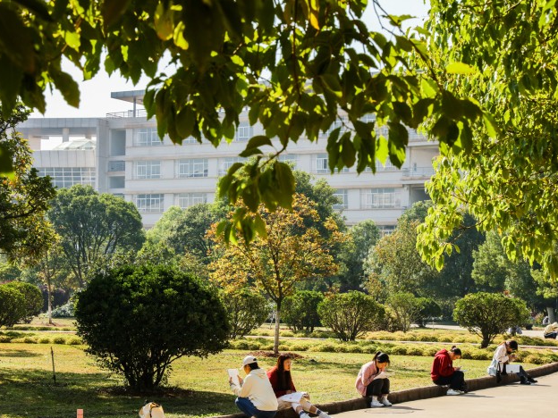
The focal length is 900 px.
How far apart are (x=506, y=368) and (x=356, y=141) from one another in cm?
1530

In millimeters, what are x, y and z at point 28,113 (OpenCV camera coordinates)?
(-5120, -1945, 18452)

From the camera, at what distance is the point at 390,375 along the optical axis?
2008 centimetres

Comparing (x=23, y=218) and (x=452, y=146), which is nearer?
(x=452, y=146)

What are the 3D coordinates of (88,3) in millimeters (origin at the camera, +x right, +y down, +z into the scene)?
(-934, -1009, 4416)

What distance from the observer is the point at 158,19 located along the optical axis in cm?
382

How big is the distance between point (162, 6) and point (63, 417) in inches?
384

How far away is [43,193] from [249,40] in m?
13.7

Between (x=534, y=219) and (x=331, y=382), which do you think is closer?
(x=534, y=219)

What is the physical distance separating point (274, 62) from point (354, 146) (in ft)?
4.19

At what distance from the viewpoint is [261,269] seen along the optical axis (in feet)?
90.4

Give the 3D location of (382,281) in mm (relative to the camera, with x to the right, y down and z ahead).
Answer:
(8040, 5674, 69627)

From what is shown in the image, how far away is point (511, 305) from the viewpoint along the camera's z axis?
29.3 m

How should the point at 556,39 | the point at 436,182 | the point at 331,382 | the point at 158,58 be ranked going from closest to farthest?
the point at 158,58 < the point at 556,39 < the point at 436,182 < the point at 331,382

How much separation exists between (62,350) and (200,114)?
22640 millimetres

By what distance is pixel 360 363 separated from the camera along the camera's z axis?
2369 cm

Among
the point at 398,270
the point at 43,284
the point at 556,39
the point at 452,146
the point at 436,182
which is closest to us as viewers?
the point at 452,146

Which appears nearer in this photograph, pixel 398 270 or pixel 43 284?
pixel 398 270

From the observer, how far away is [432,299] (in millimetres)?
61092

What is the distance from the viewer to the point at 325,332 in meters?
36.4

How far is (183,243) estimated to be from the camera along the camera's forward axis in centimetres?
7297

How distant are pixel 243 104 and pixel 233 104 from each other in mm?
618

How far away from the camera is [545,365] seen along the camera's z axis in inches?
860
